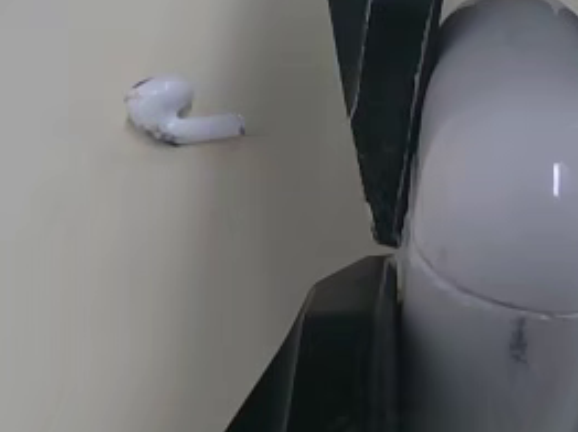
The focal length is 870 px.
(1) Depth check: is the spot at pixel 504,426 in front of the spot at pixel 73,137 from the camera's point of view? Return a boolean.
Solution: True
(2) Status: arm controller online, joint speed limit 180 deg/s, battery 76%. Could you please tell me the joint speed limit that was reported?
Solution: The reported joint speed limit is 180 deg/s.
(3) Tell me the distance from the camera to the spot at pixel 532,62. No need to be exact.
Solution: 71 mm
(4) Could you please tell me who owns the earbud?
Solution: I can't tell from the photo.
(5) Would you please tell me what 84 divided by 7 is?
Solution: 84 divided by 7 is 12.
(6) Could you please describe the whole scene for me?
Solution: A single white earbud lies on a plain, pale beige surface. On the right, a glossy, whitish rounded object with a seam and a dark scuff is partly in view, next to the dark jaws of a gripper.
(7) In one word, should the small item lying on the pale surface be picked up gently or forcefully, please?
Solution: Gently
